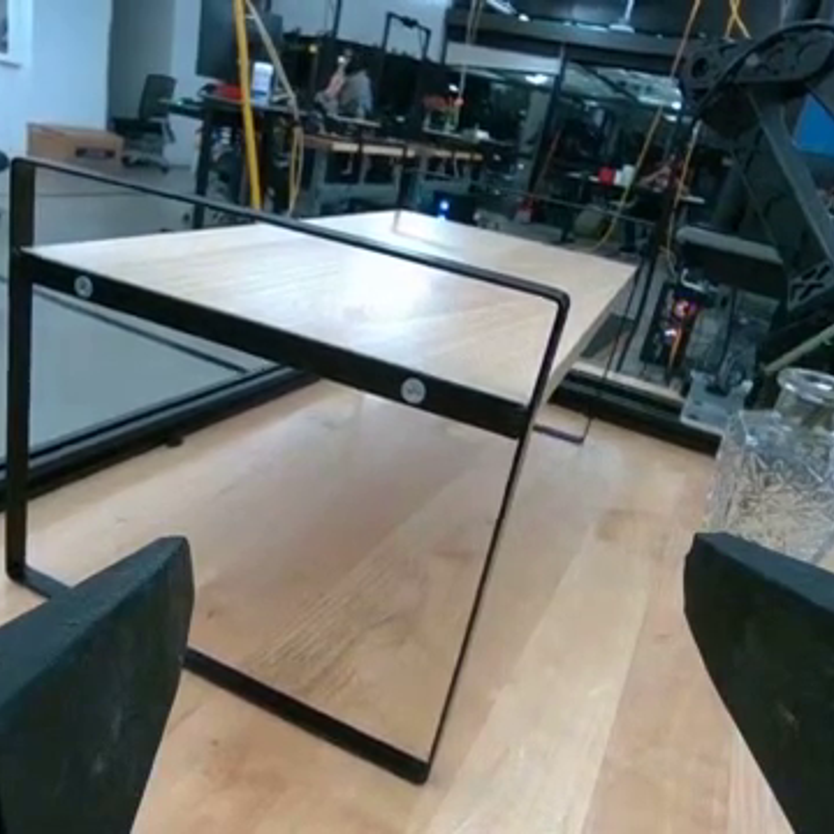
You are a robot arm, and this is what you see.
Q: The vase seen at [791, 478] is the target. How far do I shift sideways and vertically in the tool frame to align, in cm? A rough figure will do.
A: right 21, then down 10
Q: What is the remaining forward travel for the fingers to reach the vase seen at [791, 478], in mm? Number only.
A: 249
